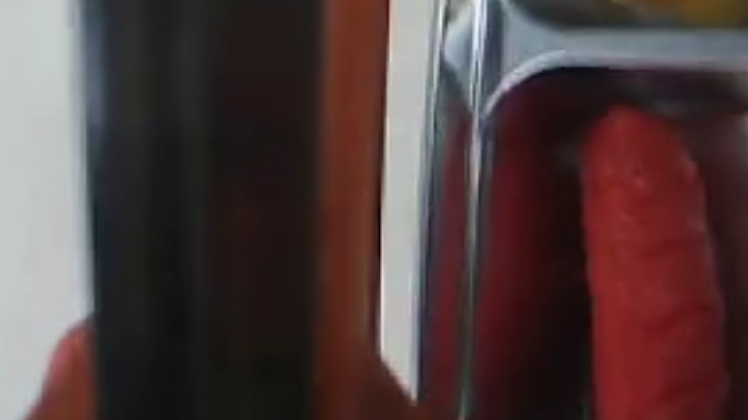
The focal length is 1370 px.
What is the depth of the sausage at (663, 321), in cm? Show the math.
Physical size ≈ 2.7 cm
Edges: (593, 325), (721, 319)
Apparent size = √((721 - 593)² + (325 - 319)²) = 128 px
Distance = focal length × physical size / apparent size = 1370 × 2.7 / 128 = 28.9 cm
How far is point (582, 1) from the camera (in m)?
0.32
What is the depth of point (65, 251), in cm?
47.8
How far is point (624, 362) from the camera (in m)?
0.30
